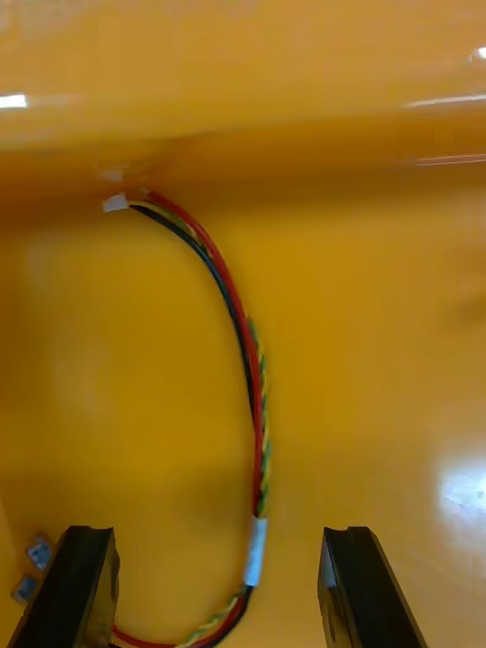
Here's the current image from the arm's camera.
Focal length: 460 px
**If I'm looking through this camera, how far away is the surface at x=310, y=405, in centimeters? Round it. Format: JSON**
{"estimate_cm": 13}

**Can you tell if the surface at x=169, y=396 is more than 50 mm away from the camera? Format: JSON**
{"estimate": true}

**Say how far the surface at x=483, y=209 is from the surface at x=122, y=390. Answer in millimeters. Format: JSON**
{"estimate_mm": 103}

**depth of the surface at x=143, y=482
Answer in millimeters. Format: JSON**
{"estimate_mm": 134}

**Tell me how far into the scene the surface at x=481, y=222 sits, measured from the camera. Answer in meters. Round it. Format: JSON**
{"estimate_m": 0.12}

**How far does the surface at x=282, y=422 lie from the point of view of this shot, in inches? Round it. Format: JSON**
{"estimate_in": 5}

